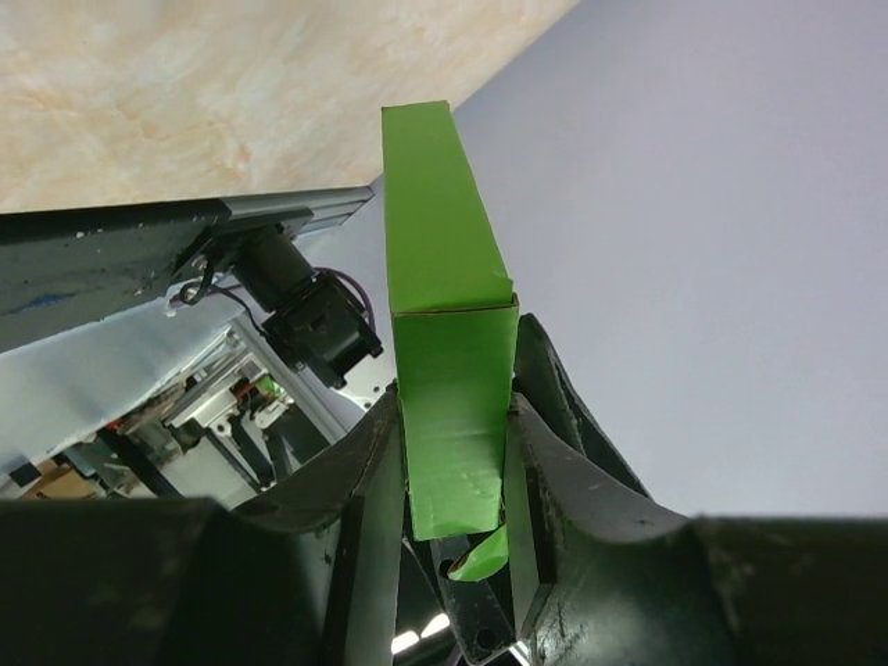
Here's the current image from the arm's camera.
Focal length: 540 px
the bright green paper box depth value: 106 mm
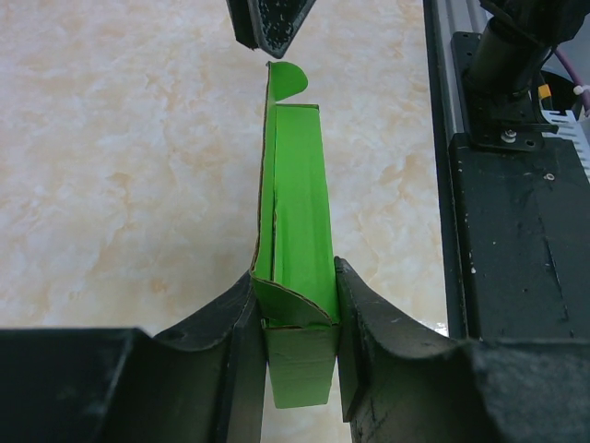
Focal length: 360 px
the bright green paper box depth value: 117 mm
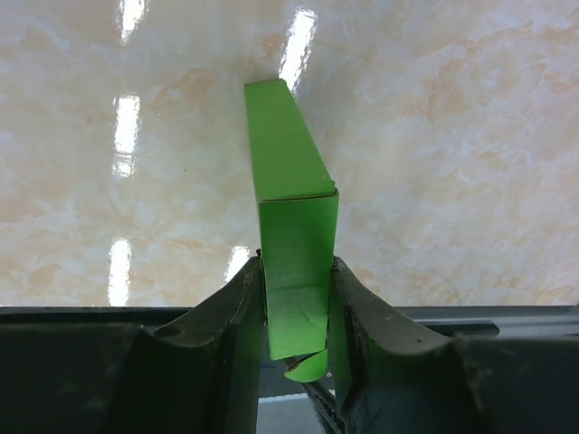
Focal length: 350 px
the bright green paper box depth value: 106 mm
